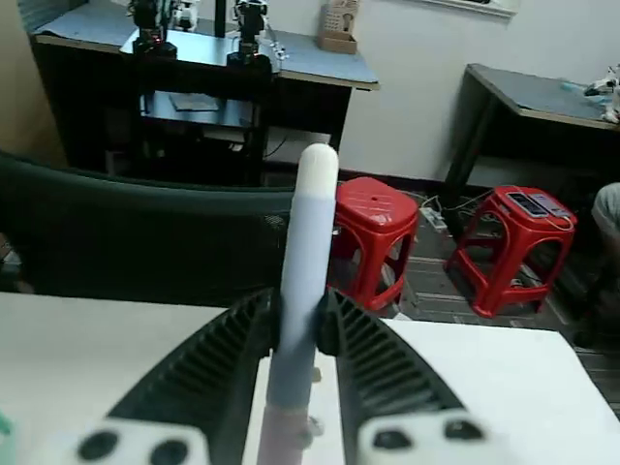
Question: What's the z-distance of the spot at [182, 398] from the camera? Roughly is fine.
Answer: 84mm

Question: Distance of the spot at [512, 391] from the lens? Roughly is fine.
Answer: 536mm

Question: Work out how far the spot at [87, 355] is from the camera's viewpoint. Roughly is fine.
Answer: 451mm

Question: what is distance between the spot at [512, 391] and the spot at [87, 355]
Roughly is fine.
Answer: 486mm

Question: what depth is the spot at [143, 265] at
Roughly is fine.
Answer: 595mm

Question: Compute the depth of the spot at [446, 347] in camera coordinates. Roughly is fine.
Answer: 570mm

